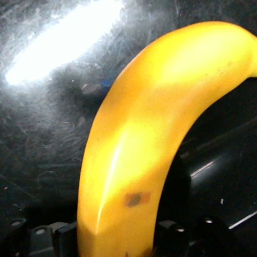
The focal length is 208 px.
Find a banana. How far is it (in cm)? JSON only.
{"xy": [145, 134], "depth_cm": 8.6}
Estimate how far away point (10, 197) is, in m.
0.130
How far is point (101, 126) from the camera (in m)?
0.091
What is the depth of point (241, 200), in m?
0.145
